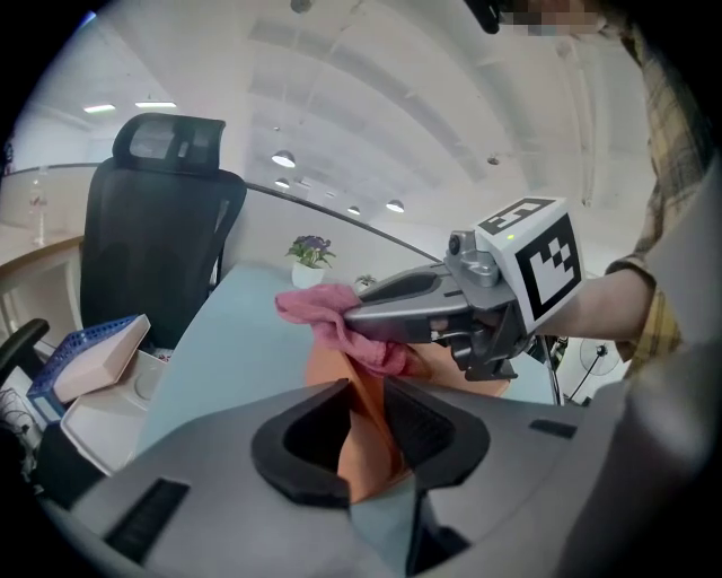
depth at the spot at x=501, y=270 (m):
0.095
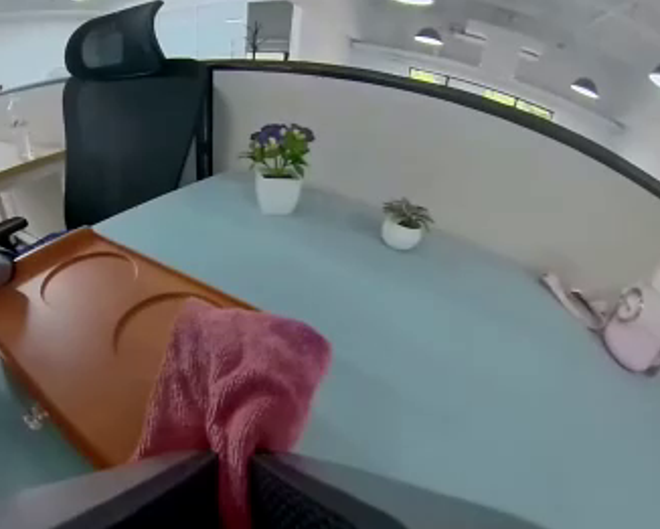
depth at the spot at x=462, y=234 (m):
0.609
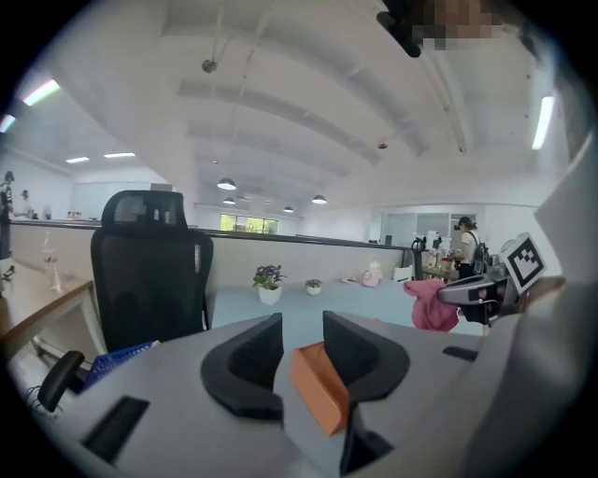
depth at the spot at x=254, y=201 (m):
5.610
